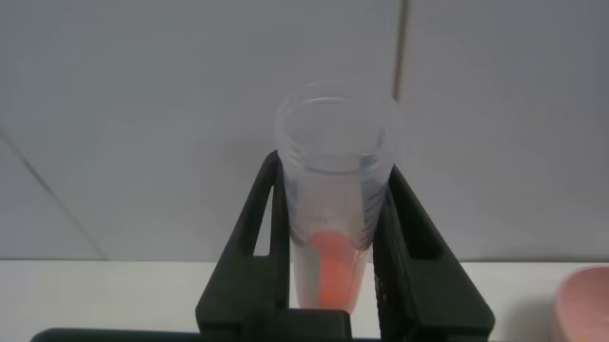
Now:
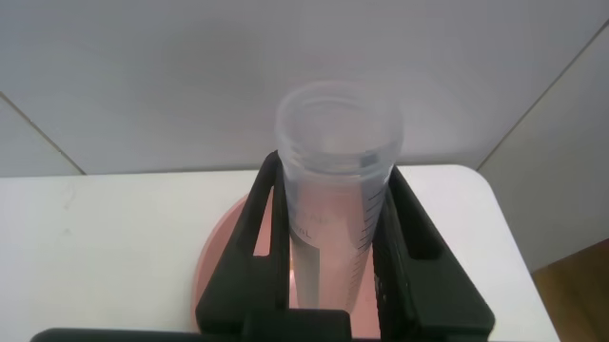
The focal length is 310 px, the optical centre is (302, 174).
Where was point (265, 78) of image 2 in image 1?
[551, 205]
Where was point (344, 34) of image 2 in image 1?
out of view
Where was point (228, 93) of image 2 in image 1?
[522, 213]
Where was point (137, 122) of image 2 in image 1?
[450, 229]
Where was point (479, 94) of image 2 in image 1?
out of view
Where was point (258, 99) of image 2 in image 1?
[538, 217]
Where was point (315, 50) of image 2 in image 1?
[592, 191]
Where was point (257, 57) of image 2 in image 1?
[554, 194]
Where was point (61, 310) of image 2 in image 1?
out of view
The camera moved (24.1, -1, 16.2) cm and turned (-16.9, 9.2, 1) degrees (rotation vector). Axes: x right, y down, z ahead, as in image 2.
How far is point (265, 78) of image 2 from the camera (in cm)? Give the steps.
Same point in image 1: (551, 205)
Lens distortion: small
With the camera's turn undone = (551, 205) rotated by (16.9, -9.2, -1) degrees = (481, 110)
Shift in x = 481 − 265 = 216 px
Pixels from centre = 481 − 302 = 179 px
Depth = (focal length × move right − pixels from centre × move ahead) / shift = (310 × 24.1 − 179 × 16.2) / 216 = (7471 − 2899.8) / 216 = 4571.2 / 216 = 21.2 cm
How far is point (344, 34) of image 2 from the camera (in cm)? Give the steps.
Same point in image 1: out of view, so can't triangulate
Estimated depth ≈ 18.4 cm
